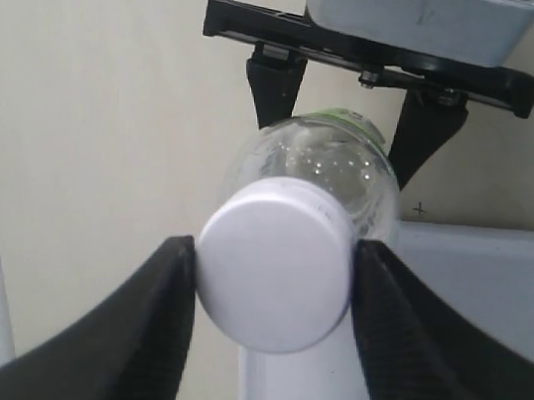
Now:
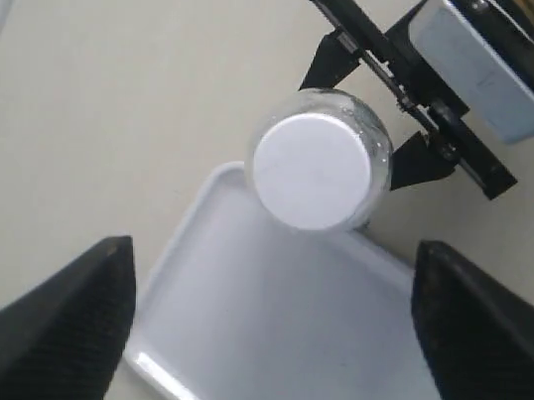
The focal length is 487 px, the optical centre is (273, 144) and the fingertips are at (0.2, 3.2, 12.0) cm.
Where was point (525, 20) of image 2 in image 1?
out of view
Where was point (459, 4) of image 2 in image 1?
out of view
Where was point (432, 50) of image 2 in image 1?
[345, 18]
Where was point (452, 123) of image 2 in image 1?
[434, 66]
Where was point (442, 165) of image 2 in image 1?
[450, 115]
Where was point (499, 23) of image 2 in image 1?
out of view
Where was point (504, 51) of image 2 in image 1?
out of view
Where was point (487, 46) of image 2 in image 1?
out of view
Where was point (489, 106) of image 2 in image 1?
[450, 39]
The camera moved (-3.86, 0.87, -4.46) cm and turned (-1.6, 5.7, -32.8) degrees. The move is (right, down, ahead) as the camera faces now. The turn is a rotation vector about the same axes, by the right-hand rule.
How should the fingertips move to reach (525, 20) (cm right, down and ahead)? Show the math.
Same point in image 1: out of view, so can't triangulate
Depth: about 24.3 cm
Right of the camera: about 12.4 cm
Down from the camera: about -6.1 cm
From the fingertips = (right, down, depth) - fingertips = (12.4, -6.1, 24.3) - (0.2, 3.2, 12.0) = (12.2, -9.3, 12.3) cm
Would the fingertips close on that exact spot? no
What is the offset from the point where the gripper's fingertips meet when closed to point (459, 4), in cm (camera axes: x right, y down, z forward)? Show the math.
Same point in image 1: out of view, so can't triangulate
Depth: about 19.7 cm
Right of the camera = (x - centre x) * depth / focal length = (459 - 273) * 19.7 / 487 = 7.5 cm
Down from the camera = (y - centre y) * depth / focal length = (4 - 144) * 19.7 / 487 = -5.7 cm
From the fingertips = (right, down, depth) - fingertips = (7.5, -5.7, 19.7) - (0.2, 3.2, 12.0) = (7.3, -8.9, 7.7) cm
Would the fingertips close on that exact spot? no
